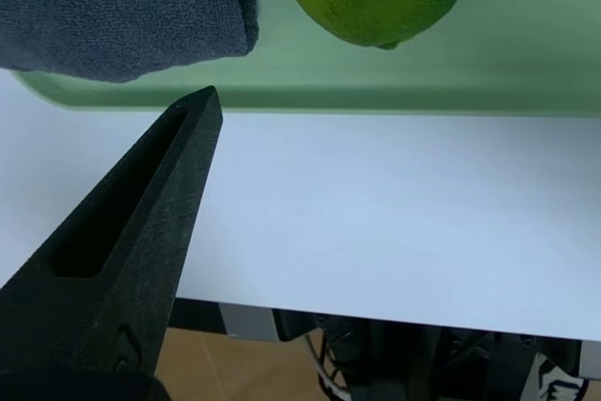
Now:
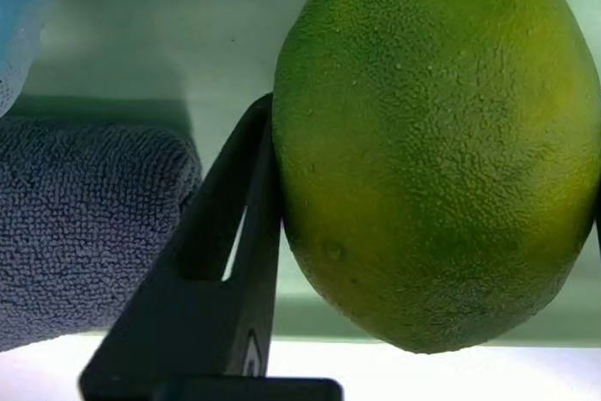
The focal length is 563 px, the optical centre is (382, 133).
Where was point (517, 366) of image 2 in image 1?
[486, 157]
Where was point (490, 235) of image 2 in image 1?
out of view
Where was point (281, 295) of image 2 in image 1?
[311, 87]
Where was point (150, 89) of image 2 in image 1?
out of view
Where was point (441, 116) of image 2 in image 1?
out of view
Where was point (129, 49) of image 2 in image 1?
out of view
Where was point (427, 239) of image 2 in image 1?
out of view
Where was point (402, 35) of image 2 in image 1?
out of view
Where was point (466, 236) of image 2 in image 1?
out of view
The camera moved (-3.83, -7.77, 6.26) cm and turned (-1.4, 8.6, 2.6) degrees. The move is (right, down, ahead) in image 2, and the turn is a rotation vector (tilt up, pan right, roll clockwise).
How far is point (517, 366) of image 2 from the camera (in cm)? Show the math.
Match in image 1: (486, 157)
Lens distortion: small
Corrected for the turn = (486, 157) rotated by (1.4, -8.6, -2.6) degrees = (401, 140)
Shift in y = 140 - 366 = -226 px
Pixels from centre = 140 - 133 = 7 px
Depth = (focal length * move down - pixels from centre * move ahead) / shift = (563 * (-7.77) - 7 * 6.26) / (-226) = (-4374.51 - 43.82) / (-226) = -4418.33 / (-226) = 19.6 cm
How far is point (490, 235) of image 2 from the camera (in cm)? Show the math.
Match in image 1: out of view, so can't triangulate
Depth: about 8.9 cm
